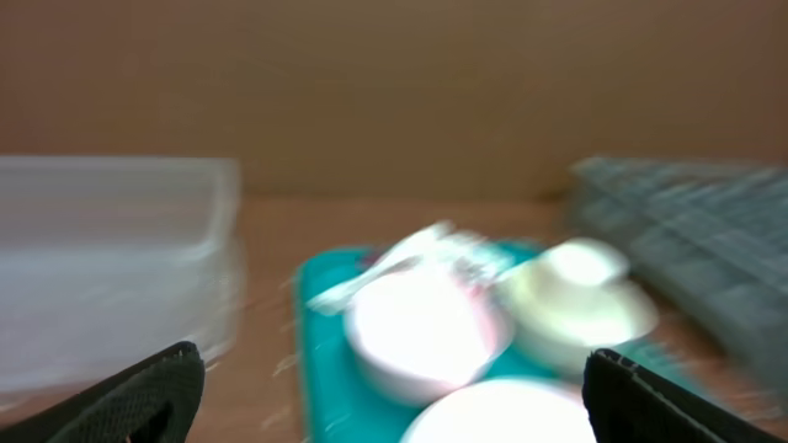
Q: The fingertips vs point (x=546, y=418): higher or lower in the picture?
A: higher
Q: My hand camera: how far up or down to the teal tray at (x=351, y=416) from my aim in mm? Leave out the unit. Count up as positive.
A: -178
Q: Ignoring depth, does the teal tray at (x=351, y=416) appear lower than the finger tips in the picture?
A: yes
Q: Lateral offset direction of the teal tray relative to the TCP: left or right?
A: left
